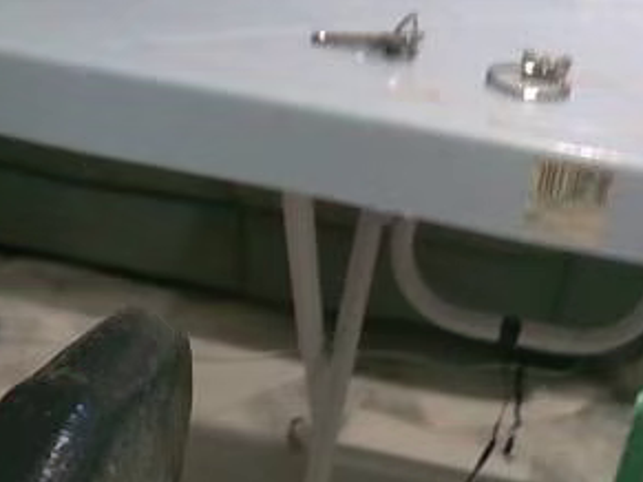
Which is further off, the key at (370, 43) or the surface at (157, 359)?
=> The key at (370, 43)
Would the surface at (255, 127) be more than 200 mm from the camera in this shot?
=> Yes
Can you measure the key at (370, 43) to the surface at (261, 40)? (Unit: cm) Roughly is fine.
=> 5 cm
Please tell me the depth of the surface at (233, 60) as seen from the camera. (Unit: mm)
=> 402 mm
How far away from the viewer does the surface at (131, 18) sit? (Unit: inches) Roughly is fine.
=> 18 in
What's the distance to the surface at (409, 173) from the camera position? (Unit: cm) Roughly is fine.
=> 36 cm
